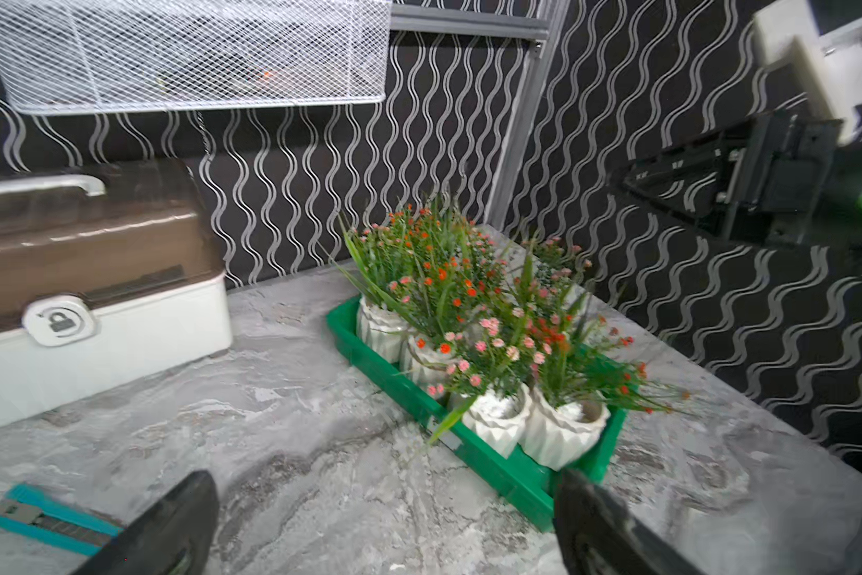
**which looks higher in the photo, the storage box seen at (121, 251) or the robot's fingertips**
the storage box seen at (121, 251)

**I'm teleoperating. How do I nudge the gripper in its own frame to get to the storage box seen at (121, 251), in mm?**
left 288 mm; down 43 mm; forward 298 mm

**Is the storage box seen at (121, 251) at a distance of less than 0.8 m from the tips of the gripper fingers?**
yep

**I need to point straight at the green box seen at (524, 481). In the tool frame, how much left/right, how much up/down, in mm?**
right 139 mm; down 228 mm

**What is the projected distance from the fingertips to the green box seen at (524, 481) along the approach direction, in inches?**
roughly 6.8 in

